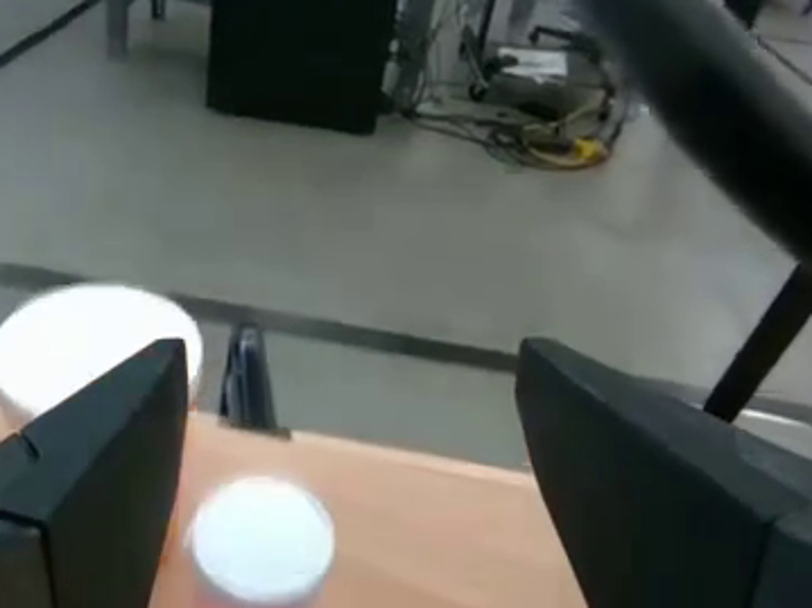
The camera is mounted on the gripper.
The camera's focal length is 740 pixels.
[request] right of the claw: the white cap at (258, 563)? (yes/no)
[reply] no
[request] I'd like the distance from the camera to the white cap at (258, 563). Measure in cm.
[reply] approx. 13.0 cm
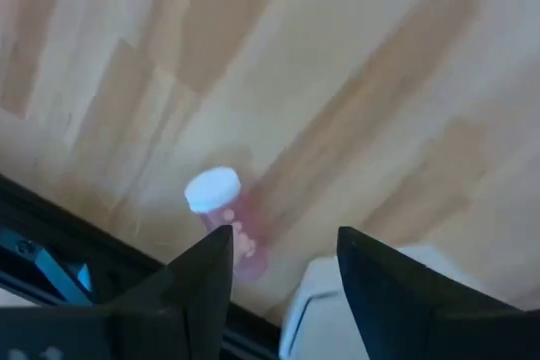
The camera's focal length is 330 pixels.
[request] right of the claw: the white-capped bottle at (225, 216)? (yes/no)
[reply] no
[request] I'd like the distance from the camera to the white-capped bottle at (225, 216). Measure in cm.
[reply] approx. 19.3 cm
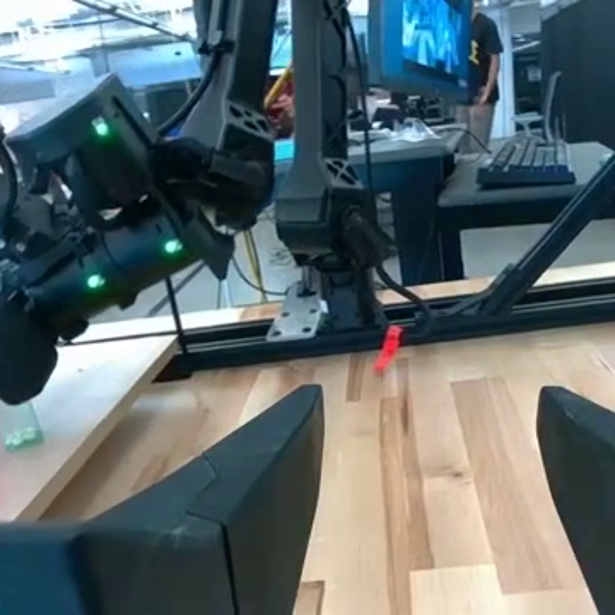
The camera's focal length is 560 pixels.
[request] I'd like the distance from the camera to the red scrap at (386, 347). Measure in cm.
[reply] approx. 53.2 cm
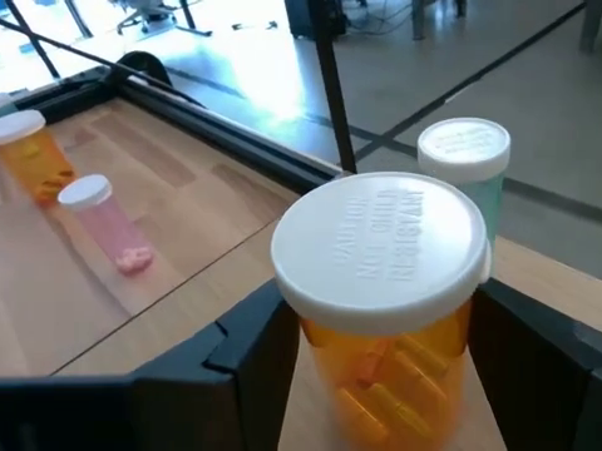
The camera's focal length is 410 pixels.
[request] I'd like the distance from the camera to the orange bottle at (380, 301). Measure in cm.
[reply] approx. 7.1 cm
